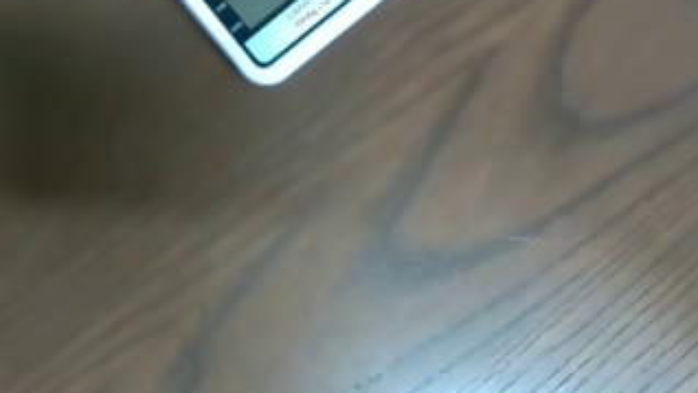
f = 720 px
- depth to the spot at <93, 20>: 0.306 m
- depth to the spot at <453, 264>: 0.310 m
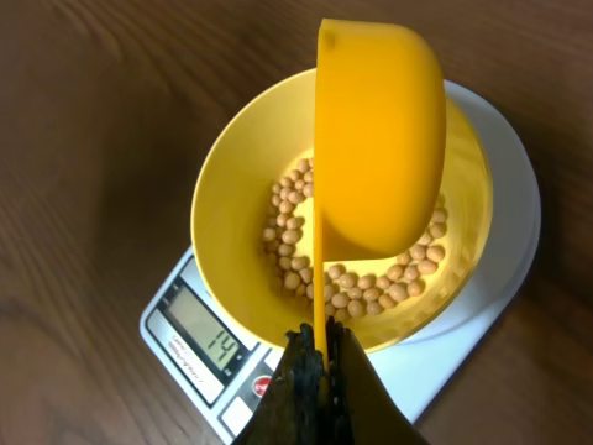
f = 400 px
- depth to the spot at <38, 167>: 0.345 m
- depth to the spot at <313, 343>: 0.084 m
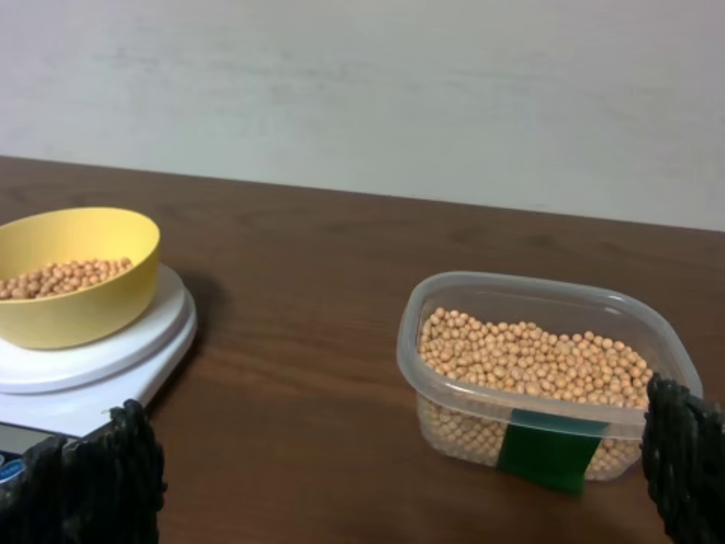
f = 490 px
- depth to the spot at <189, 360>: 0.360 m
- depth to the spot at <307, 221>: 0.557 m
